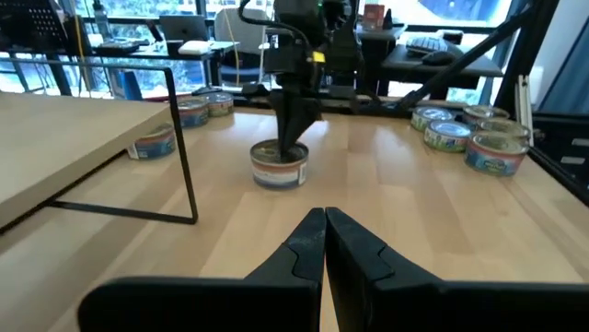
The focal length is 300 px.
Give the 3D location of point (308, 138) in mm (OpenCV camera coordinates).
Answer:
(22, -57, 565)

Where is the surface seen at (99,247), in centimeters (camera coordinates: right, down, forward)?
(-20.9, 8.3, 31.3)

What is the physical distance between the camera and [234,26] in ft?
7.766

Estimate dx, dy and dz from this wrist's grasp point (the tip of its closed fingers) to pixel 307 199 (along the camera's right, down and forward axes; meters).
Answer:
(0.004, 0.021, 0.286)

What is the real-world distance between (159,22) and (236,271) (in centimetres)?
252.4

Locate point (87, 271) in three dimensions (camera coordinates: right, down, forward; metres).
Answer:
(-0.202, 0.099, 0.285)

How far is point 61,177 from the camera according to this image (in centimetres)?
17.2

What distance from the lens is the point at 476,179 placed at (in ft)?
1.466

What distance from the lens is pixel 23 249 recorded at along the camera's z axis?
30.8 centimetres

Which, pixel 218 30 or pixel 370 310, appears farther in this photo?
pixel 218 30

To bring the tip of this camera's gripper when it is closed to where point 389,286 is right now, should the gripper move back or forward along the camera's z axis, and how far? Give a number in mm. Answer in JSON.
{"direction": "back", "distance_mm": 54}

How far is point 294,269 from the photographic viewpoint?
0.203 ft

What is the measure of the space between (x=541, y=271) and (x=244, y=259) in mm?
299

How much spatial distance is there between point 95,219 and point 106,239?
0.152 ft

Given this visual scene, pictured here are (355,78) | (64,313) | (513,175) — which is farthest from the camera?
(355,78)

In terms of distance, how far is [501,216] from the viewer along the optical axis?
1.216 feet

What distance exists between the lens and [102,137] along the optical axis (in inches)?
8.31

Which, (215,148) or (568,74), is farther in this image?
(568,74)

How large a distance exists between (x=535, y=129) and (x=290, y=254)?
75.7 centimetres

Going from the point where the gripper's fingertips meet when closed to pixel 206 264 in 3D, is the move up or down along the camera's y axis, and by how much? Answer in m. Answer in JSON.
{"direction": "down", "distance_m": 0.076}

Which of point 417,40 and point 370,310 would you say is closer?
point 370,310

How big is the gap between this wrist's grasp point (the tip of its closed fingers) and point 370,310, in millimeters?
48

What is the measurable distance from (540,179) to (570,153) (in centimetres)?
28.9

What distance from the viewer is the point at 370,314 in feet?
0.206

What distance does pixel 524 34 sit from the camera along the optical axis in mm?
548

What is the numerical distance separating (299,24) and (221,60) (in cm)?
203.0

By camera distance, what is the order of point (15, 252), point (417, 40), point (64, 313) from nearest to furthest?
point (64, 313)
point (15, 252)
point (417, 40)
